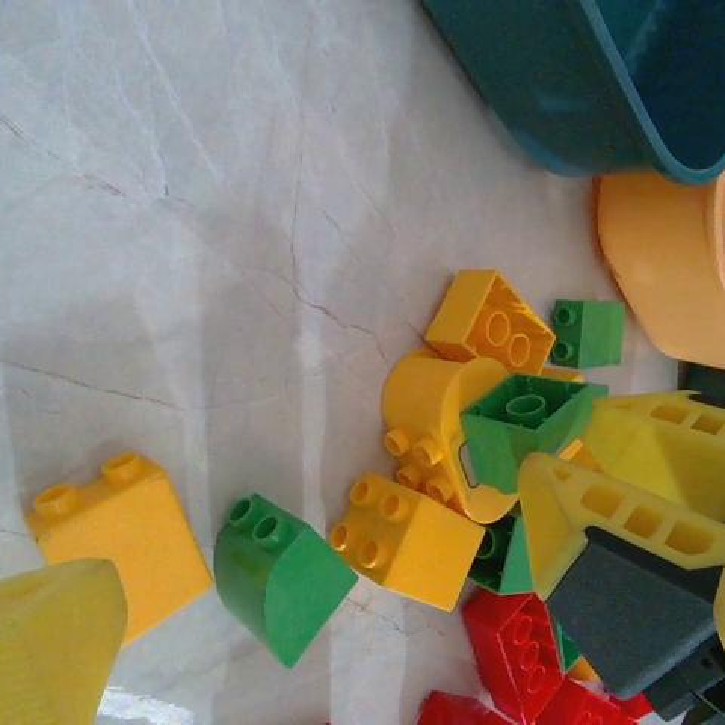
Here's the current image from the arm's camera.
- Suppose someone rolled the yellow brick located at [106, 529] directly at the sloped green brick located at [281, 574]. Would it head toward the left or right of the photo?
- right
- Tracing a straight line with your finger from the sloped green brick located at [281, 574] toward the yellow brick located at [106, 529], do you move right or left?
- left
